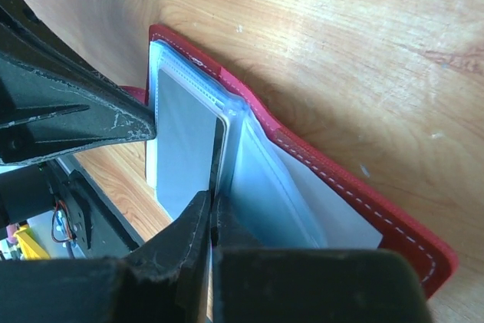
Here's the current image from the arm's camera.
the card holder at pixel x=406, y=238 lateral offset = 0.06 metres to the right
